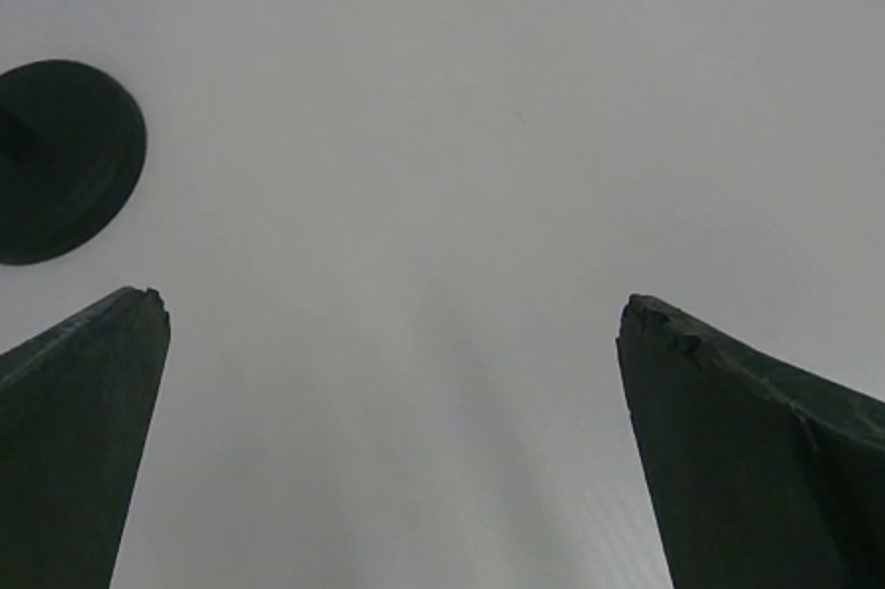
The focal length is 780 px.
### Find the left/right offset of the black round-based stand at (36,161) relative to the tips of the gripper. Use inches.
6.8 in left

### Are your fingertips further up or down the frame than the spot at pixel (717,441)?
up

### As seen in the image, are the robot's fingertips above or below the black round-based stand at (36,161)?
below

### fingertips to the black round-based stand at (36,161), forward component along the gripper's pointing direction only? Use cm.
17.7 cm

